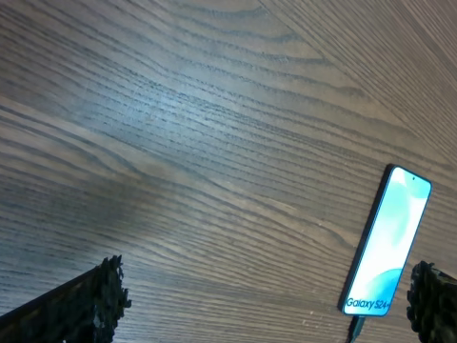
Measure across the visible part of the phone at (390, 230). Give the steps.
Actual size ≈ 15.6 cm
Edge pixels: (360, 316), (411, 172)
Apparent size = √((411 − 360)² + (316 − 172)²) = 153 px
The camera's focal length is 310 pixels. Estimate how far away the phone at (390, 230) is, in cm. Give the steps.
Distance from the camera = focal length × actual size / apparent size = 310 × 15.6 / 153 = 31.6 cm
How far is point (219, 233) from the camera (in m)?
0.23
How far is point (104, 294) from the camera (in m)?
0.09
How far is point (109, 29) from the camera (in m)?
0.17
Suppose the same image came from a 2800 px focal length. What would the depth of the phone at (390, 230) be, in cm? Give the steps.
Distance from the camera = focal length × actual size / apparent size = 2800 × 15.6 / 153 = 285.5 cm
